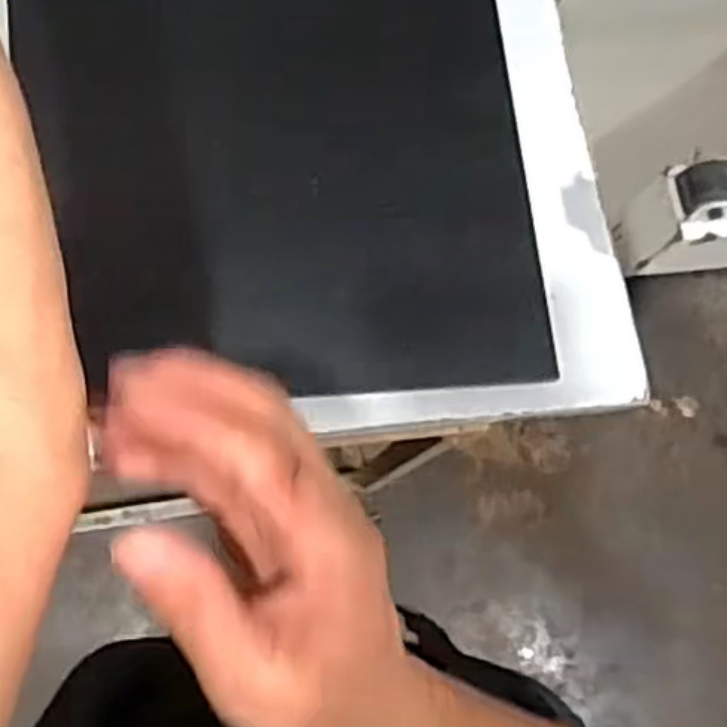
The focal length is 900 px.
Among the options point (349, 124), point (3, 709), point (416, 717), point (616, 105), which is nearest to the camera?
point (3, 709)

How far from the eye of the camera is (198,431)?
271 millimetres

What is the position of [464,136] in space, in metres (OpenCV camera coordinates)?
(0.061, -0.148, 0.603)

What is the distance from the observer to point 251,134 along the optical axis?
0.603m

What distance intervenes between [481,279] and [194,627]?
37.6cm

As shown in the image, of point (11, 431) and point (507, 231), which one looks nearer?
point (11, 431)

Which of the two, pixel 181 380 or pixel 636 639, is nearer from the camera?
pixel 181 380

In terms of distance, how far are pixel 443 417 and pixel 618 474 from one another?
3.771ft

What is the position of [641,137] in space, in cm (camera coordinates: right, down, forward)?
(27.4, -23.2, 98.5)

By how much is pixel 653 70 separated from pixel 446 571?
0.929 meters

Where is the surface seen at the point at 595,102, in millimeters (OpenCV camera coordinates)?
(190, -223, 810)

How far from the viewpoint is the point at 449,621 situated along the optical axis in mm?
1506

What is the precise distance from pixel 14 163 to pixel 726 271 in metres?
1.706

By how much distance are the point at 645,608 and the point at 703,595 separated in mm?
94

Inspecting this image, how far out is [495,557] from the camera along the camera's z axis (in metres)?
1.551

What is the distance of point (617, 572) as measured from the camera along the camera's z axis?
5.538ft

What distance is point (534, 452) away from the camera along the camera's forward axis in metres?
1.597

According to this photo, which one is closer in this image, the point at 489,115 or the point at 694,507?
the point at 489,115

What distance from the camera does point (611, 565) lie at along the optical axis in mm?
1688

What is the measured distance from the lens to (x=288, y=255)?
590 mm

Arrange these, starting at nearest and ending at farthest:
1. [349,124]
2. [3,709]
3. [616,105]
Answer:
[3,709] < [349,124] < [616,105]

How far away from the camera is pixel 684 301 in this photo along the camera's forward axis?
5.928 ft

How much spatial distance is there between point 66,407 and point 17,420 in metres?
0.018
